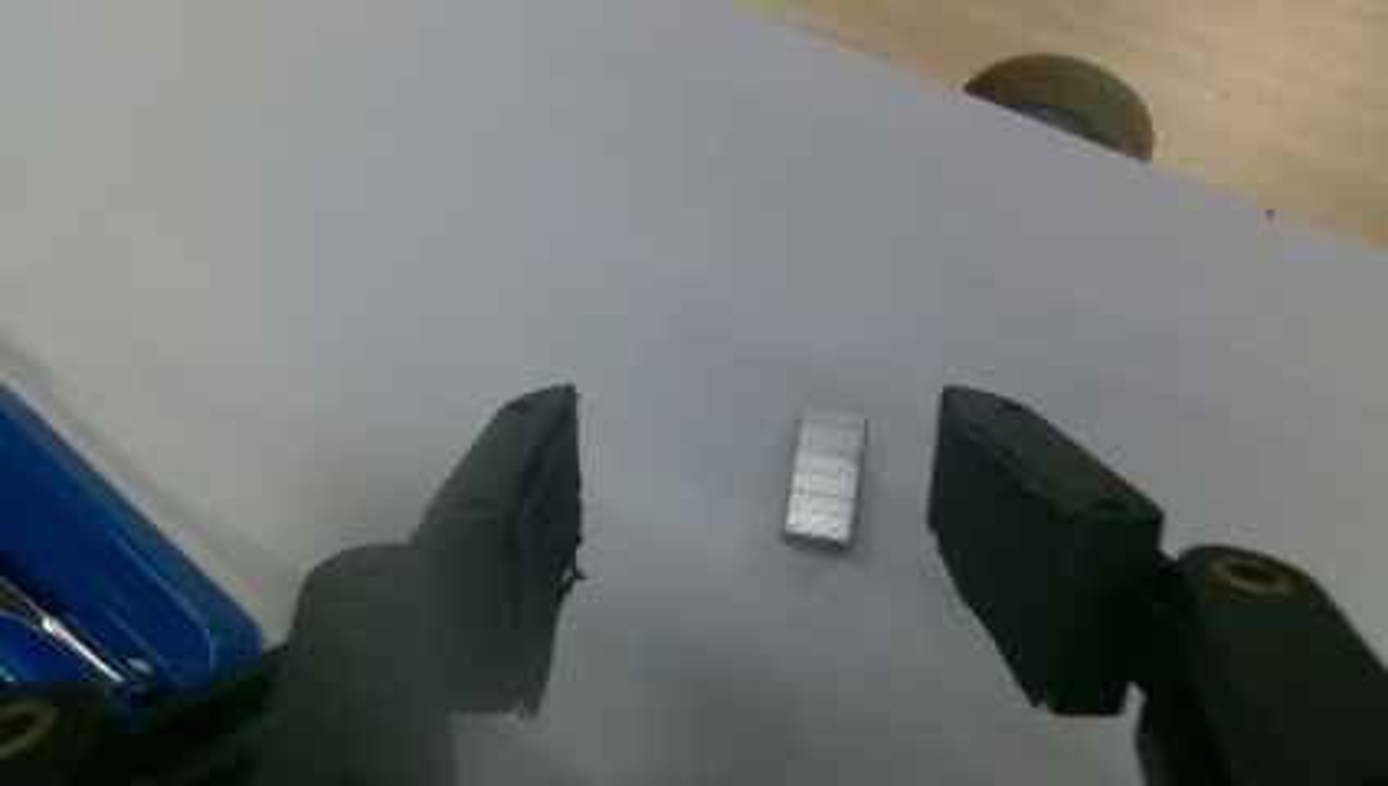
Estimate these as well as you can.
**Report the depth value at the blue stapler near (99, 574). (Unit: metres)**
0.130 m

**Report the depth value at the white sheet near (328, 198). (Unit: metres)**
0.170 m

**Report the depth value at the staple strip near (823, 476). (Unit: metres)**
0.133 m

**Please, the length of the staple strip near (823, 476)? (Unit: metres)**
0.025 m

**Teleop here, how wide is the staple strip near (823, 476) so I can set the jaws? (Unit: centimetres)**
1.2 cm

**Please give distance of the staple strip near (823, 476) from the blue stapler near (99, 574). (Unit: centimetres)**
13.5 cm

